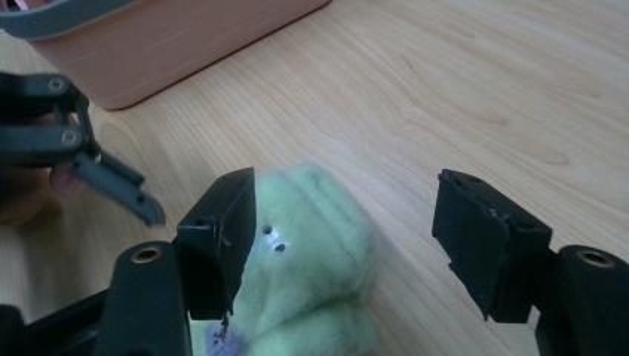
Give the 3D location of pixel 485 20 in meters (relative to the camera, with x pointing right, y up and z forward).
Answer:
(0.149, 0.136, 0.277)

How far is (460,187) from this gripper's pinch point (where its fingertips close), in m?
0.040

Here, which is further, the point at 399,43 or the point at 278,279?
the point at 399,43

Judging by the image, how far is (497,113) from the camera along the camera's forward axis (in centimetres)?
22.1

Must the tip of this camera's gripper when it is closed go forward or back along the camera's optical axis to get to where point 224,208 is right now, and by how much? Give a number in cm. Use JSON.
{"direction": "back", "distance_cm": 3.9}

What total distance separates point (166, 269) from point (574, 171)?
0.225 metres

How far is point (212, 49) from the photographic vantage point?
0.901ft

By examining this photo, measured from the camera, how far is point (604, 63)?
0.235 m

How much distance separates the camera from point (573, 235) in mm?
170

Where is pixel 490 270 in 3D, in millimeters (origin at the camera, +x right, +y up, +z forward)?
(41, -21, 74)

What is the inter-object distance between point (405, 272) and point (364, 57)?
180 mm

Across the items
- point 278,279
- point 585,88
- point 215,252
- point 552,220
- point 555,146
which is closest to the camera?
point 215,252

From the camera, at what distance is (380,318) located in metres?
0.160

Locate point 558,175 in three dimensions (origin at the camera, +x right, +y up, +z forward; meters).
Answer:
(0.145, 0.001, 0.190)

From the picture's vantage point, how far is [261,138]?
232 millimetres

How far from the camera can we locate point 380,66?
260 mm

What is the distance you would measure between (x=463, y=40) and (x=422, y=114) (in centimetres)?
9.3

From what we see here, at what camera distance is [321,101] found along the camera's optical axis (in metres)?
0.246

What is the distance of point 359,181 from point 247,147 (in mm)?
84

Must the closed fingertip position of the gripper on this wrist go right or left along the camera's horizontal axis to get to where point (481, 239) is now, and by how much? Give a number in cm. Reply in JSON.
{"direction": "right", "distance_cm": 3.1}

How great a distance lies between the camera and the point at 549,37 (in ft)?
0.839

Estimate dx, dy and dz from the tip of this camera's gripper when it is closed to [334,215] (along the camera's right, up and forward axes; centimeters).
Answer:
(0.0, -1.0, 2.7)

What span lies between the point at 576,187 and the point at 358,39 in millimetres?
195

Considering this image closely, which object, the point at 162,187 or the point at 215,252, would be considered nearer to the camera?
the point at 215,252

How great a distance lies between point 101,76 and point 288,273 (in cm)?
21.3

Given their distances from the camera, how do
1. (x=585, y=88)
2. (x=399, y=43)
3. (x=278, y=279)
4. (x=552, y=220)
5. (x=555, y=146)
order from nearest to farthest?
(x=278, y=279) < (x=552, y=220) < (x=555, y=146) < (x=585, y=88) < (x=399, y=43)

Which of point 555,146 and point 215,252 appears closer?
point 215,252
